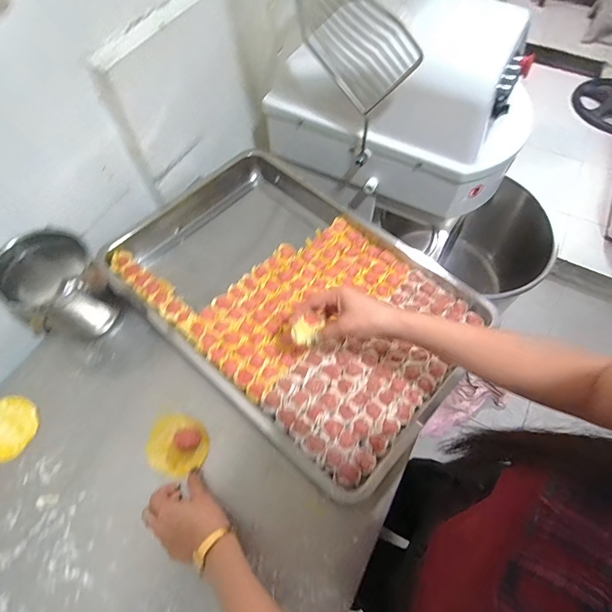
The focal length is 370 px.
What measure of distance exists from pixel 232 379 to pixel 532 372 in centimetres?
38.9

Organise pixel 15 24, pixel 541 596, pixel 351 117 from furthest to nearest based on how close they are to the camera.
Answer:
pixel 351 117, pixel 15 24, pixel 541 596

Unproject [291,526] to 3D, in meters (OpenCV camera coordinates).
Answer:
(-0.019, 0.297, 0.483)

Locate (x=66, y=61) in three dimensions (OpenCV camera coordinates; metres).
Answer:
(-0.343, -0.349, 0.578)

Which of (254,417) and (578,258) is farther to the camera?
(578,258)

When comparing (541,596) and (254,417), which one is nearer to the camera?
(541,596)

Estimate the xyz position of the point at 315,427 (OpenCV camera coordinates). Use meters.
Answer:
(0.014, 0.173, 0.517)

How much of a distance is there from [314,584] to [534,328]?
5.493ft

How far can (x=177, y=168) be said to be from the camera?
30.47 inches

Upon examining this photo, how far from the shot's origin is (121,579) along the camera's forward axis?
448 millimetres

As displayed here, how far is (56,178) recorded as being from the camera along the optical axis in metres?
0.61

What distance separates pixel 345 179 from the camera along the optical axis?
854 millimetres

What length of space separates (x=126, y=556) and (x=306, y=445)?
263 mm

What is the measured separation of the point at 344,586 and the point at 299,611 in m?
0.06

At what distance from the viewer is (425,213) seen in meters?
0.83

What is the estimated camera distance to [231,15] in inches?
29.99

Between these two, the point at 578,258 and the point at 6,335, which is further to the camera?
the point at 578,258

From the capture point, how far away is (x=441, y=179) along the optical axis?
739 millimetres

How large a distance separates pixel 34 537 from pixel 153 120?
0.65 metres

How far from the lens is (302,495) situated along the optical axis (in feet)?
1.65

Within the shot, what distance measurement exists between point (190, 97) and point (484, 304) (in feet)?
2.17

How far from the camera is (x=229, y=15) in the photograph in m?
0.76

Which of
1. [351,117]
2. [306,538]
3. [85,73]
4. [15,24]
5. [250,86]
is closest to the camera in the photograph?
[306,538]
